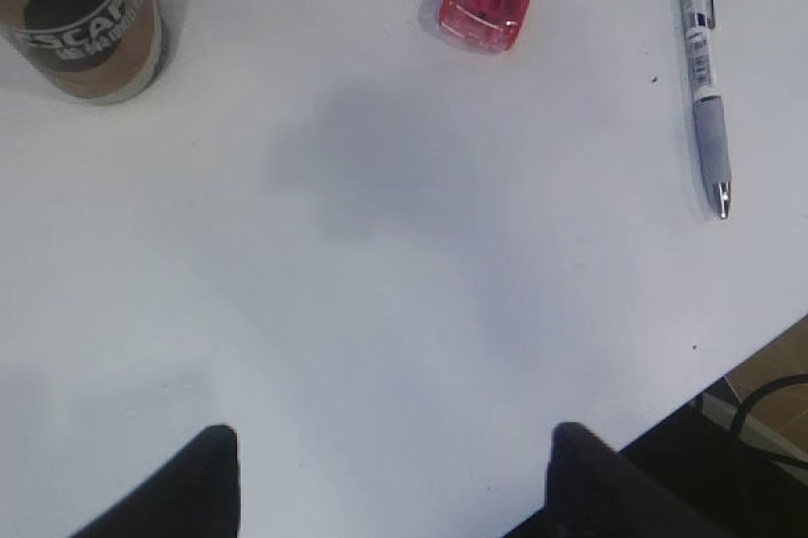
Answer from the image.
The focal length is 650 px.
* **measured fingertip distance to the coffee (cm):** 20.1
